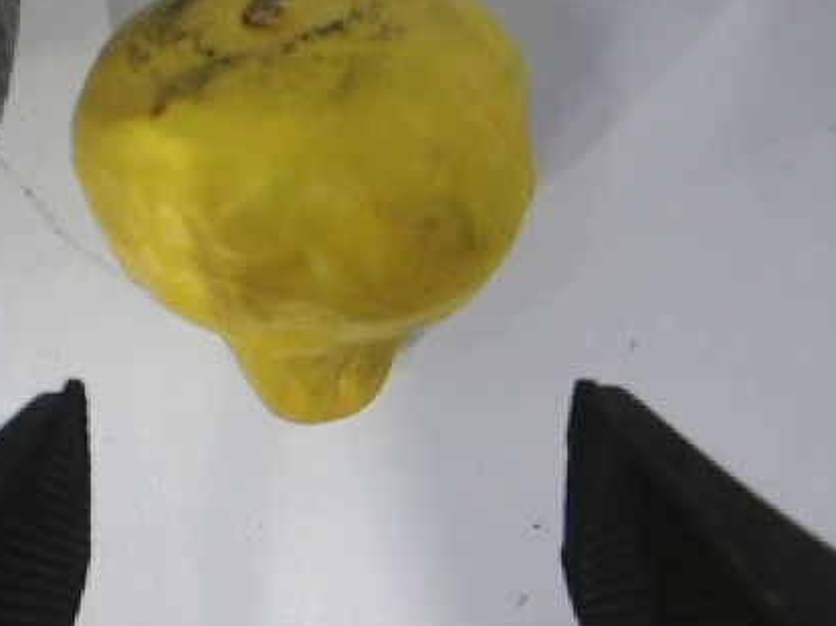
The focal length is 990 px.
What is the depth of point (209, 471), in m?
0.22
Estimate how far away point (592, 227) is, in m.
0.20
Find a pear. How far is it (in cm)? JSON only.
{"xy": [309, 170], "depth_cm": 13.2}
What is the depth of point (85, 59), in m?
0.20
